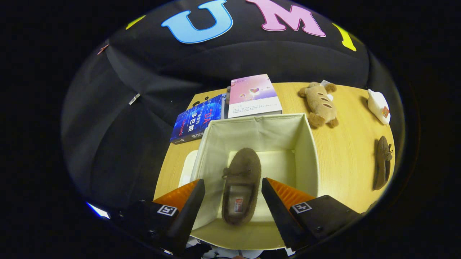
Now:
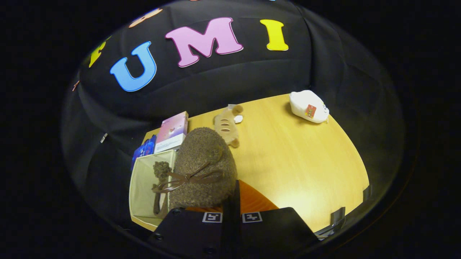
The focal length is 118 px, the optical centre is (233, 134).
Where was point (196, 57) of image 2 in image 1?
[283, 26]
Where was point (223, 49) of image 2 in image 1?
[309, 29]
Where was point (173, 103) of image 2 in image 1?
[245, 64]
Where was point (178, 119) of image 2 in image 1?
[260, 80]
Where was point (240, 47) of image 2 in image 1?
[323, 34]
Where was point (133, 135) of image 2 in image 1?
[174, 97]
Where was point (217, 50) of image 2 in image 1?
[304, 28]
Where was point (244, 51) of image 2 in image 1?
[325, 38]
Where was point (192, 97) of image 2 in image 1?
[271, 63]
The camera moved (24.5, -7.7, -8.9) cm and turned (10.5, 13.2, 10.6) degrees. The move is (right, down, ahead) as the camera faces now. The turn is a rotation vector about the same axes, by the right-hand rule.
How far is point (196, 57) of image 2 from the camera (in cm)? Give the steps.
In image 1: (283, 26)
Lens distortion: too large to triangulate
Depth by eye ~ 46.3 cm
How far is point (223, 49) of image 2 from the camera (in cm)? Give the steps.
In image 1: (309, 29)
Lens distortion: too large to triangulate
Depth by eye ~ 45.3 cm
